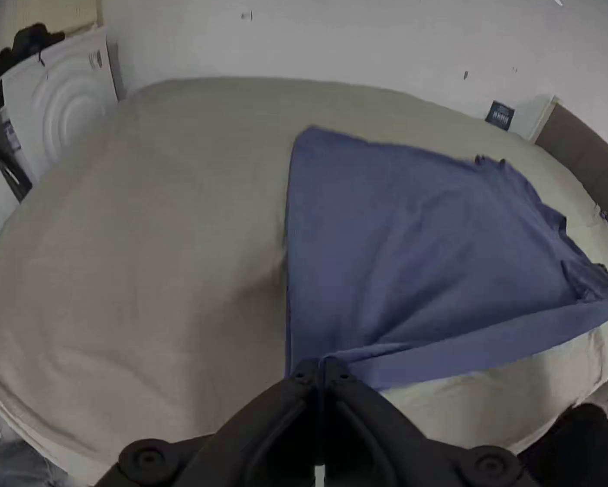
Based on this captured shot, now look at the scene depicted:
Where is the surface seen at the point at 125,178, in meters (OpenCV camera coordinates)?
(-0.321, -0.120, 0.359)

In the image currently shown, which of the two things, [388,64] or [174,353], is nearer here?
[174,353]

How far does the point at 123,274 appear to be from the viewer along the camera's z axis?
250 millimetres

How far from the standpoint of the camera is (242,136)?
1.493 ft

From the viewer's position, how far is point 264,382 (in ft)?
0.66

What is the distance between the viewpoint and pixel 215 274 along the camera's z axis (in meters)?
0.26

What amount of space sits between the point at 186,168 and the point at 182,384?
0.33 meters

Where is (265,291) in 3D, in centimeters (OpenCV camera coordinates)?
(-4.1, 5.0, 25.5)

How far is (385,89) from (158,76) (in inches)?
40.59

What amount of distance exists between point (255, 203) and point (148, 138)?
1.161 ft

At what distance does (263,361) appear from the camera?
21.2 centimetres

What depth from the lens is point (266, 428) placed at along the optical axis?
2.32 inches

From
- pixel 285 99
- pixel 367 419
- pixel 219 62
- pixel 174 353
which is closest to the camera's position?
pixel 367 419

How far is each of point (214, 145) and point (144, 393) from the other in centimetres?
41.5

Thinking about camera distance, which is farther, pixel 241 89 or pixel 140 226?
pixel 241 89

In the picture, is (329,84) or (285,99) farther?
(329,84)

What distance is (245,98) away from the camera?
632 millimetres

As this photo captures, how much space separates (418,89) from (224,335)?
3.963ft

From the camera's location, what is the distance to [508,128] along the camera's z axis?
96.3 centimetres

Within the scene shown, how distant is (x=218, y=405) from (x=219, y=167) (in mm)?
342

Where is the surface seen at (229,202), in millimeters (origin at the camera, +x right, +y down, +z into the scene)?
(-105, -57, 332)

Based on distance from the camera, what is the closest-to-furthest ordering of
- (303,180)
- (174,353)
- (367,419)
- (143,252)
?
(367,419), (174,353), (143,252), (303,180)

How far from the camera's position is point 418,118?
26.45 inches
